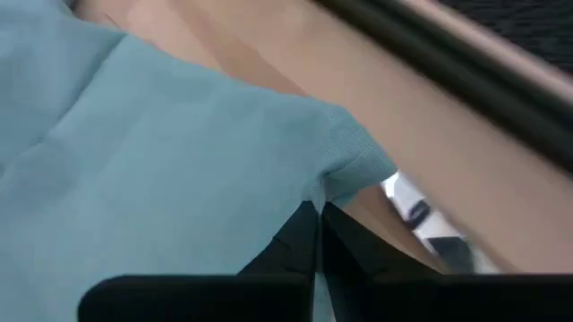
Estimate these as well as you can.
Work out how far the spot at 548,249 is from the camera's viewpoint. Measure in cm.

The spot at 548,249 is at a depth of 13.9 cm.

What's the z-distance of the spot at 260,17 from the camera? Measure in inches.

From where the picture was taken, the spot at 260,17 is about 8.1 in away.

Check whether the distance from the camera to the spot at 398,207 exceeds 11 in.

no

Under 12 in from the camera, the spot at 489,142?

yes

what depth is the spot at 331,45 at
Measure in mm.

The z-distance from the camera to the spot at 331,45 is 189 mm.

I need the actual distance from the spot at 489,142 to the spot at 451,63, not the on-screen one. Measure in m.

From the spot at 489,142 to the spot at 451,63 it is 0.047 m.

